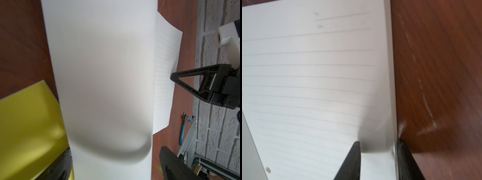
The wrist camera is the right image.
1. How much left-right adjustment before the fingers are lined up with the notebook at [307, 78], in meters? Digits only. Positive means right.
-0.054
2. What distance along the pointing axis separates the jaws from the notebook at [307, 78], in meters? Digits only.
0.023
